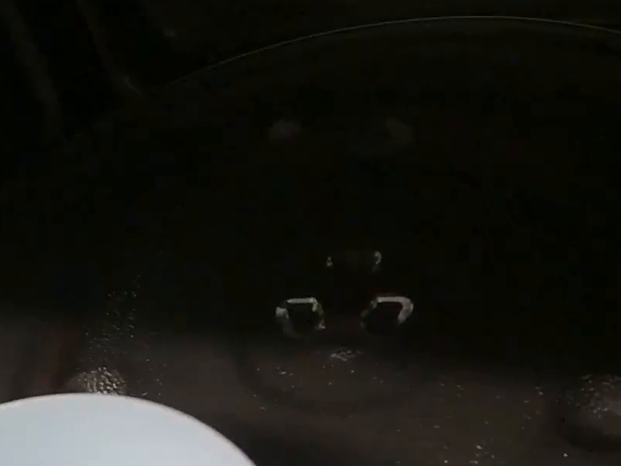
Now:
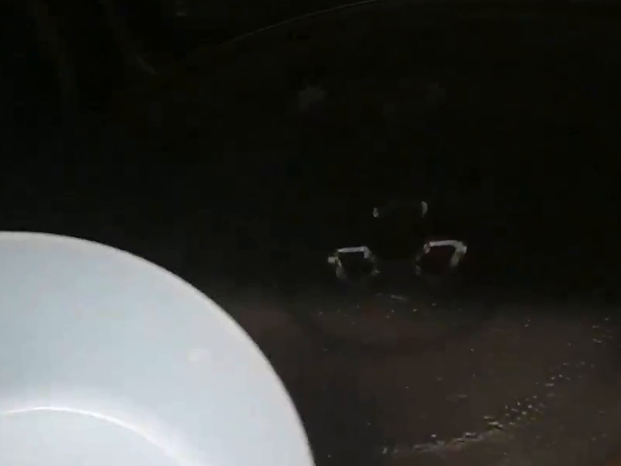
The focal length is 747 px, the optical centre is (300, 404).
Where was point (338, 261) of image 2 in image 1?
[286, 312]
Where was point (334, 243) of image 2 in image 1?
[284, 292]
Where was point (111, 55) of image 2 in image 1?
[95, 80]
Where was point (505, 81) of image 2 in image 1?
[477, 124]
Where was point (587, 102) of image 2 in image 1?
[556, 151]
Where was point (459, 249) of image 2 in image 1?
[406, 306]
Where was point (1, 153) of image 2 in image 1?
out of view
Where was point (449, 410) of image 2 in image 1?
out of view
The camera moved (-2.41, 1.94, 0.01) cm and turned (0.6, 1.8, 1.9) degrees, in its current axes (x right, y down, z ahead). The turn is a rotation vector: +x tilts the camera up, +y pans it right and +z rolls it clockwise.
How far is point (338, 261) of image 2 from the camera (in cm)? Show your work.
Match in image 1: (286, 312)
Lens distortion: small
Corrected for the turn = (286, 312) rotated by (-0.6, -1.8, -1.9) degrees = (260, 321)
Disparity in x = 260 - 338 = -78 px
Pixels from centre = 260 - 300 = -40 px
Depth = (focal length · move right - pixels from centre · move ahead) / disparity = (747 · (-2.41) - (-40) · 0.01) / (-78) = (-1800.27 - (-0.4)) / (-78) = -1799.87 / (-78) = 23.1 cm
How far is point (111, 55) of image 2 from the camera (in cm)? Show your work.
Match in image 1: (95, 80)
Lens distortion: too large to triangulate
Depth by eye ≈ 35.0 cm
